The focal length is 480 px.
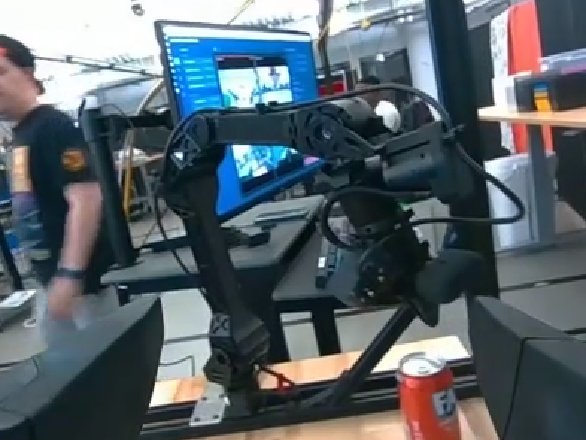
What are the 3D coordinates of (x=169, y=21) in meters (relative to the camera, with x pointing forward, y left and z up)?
(0.920, 0.238, 0.379)

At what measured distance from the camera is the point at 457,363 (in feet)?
2.43

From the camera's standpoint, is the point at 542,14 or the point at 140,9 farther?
the point at 140,9

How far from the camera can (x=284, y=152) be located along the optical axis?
1288 mm

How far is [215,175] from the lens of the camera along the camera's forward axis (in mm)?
655

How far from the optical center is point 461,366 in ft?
2.38

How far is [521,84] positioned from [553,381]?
9.553 feet

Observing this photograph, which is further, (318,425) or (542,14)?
(542,14)

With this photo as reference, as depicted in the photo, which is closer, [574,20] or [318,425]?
[318,425]

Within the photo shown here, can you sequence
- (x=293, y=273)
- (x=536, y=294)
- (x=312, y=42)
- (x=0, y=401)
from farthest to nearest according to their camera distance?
1. (x=536, y=294)
2. (x=312, y=42)
3. (x=293, y=273)
4. (x=0, y=401)

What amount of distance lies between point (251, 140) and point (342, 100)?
0.392ft

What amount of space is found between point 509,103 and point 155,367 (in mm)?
3129

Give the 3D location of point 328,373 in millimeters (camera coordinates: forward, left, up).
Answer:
(805, -59, -257)

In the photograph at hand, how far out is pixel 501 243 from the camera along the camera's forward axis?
3431 millimetres

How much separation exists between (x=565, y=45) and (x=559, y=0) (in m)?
0.28

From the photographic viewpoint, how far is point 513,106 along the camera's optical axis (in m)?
2.78

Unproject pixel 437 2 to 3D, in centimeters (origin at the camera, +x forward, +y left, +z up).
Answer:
(56.4, -16.4, 24.8)

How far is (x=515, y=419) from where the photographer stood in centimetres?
8.6

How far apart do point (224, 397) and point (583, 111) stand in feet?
7.33

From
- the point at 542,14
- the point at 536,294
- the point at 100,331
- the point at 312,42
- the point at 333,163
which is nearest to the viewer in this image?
the point at 100,331

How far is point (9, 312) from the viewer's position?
152.08 inches

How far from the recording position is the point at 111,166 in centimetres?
115.5

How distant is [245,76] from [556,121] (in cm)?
164.1
